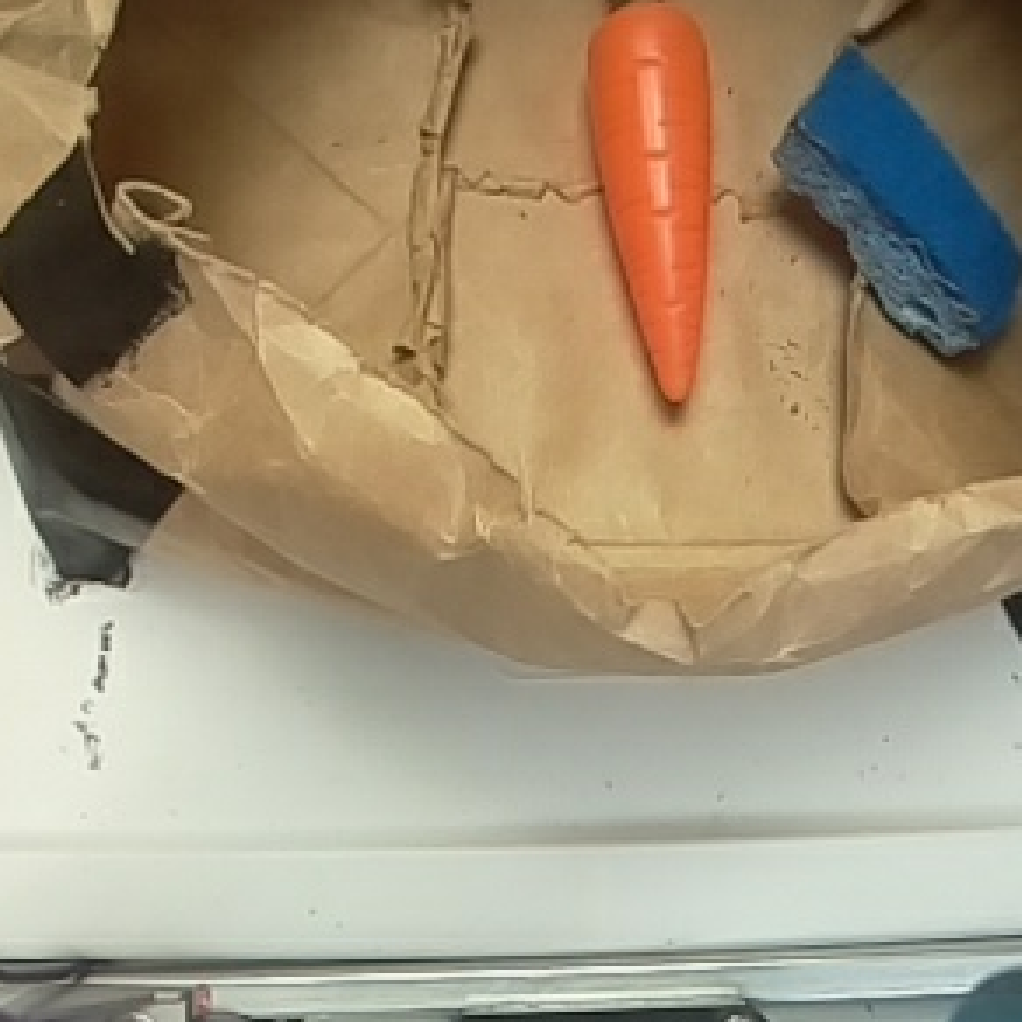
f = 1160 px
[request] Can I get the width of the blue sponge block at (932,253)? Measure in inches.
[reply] 1.2
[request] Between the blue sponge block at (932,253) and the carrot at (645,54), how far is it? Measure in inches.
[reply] 3.3
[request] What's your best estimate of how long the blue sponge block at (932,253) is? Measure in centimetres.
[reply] 7.1
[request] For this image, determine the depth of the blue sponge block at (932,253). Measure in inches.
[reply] 10.3
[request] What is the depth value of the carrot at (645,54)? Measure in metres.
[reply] 0.270
